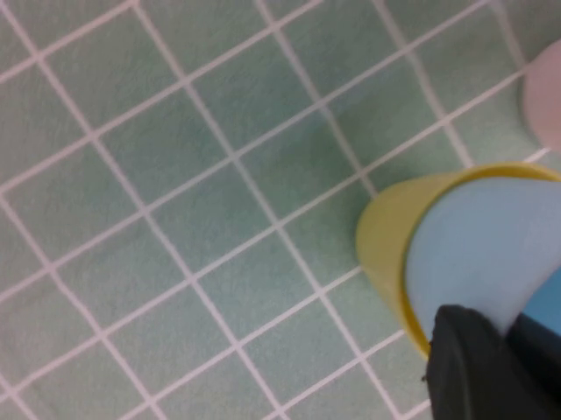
The z-distance from the camera to the spot at pixel (x=344, y=400) is 0.275 m.
The z-distance from the camera to the spot at pixel (x=42, y=248) is 0.264 m.
The z-distance from the camera to the spot at pixel (x=290, y=160) is 0.271 m.
The z-distance from the camera to the spot at pixel (x=211, y=199) is 0.269 m.
The z-distance from the camera to the spot at pixel (x=184, y=153) is 0.267 m.
The z-distance from the camera to the spot at pixel (x=31, y=401) is 0.270 m.
The camera sees the spot at pixel (x=146, y=62) at a depth of 0.261 m.
Between the spot at pixel (x=290, y=160) and the spot at pixel (x=146, y=62), the distance is 0.085 m.
